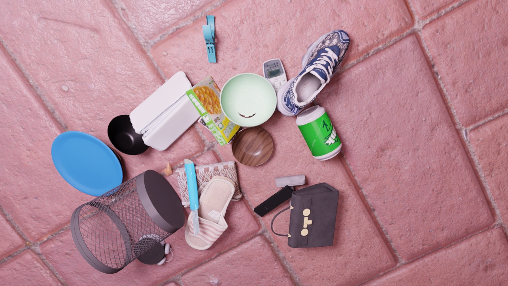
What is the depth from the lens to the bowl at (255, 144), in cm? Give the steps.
Edge pixels: (231, 146), (274, 146)
Actual size across the line of sight ≈ 12.4 cm
Size in the image = 274 − 231 = 43 px
Focal length ≈ 360 px
Depth = focal length × actual size ÷ size in the image = 360 × 12.4 ÷ 43 = 103.8 cm
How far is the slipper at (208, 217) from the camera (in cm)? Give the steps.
Edge pixels: (230, 179), (194, 248)
Actual size across the line of sight ≈ 23.0 cm
Size in the image = √((230 − 194)² + (248 − 179)²) = 78 px
Depth = focal length × actual size ÷ size in the image = 360 × 23.0 ÷ 78 = 106.2 cm
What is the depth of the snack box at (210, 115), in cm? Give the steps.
Edge pixels: (196, 83), (231, 139)
Actual size across the line of sight ≈ 17.7 cm
Size in the image = √((231 − 196)² + (139 − 83)²) = 66 px
Depth = focal length × actual size ÷ size in the image = 360 × 17.7 ÷ 66 = 96.5 cm
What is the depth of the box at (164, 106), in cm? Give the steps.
Edge pixels: (135, 132), (191, 84)
Actual size across the line of sight ≈ 20.8 cm
Size in the image = √((191 − 135)² + (132 − 84)²) = 74 px
Depth = focal length × actual size ÷ size in the image = 360 × 20.8 ÷ 74 = 101.2 cm
